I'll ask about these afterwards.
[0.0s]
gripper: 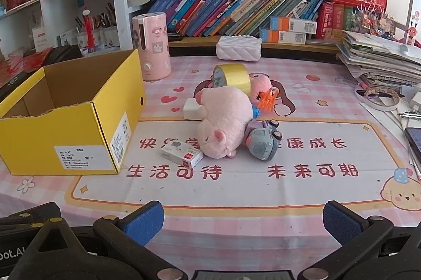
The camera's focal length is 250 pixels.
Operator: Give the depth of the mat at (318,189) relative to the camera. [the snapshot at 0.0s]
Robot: It's 12.2 inches away.
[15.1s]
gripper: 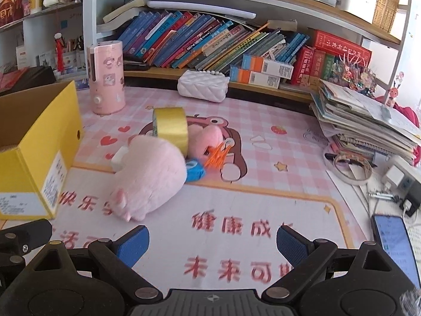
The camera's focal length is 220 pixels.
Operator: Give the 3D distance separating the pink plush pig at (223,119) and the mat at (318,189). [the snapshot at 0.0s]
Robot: About 6.1 inches apart.
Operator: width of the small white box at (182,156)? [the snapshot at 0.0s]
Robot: Best guess: 1.3 inches.
